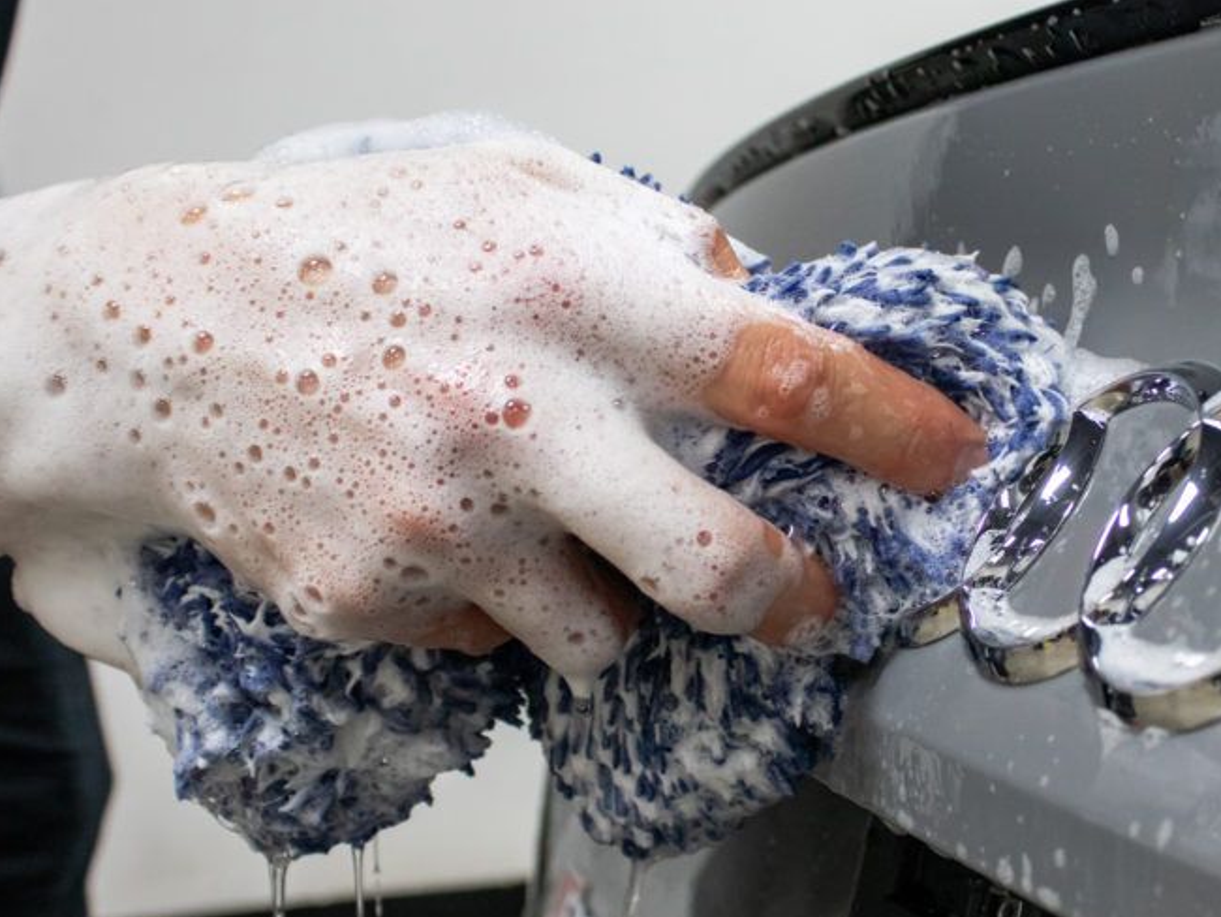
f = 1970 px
what depth is the blue and white microfiber wash mitt @ <671, 675> at
Answer:
Around 0.401 m.
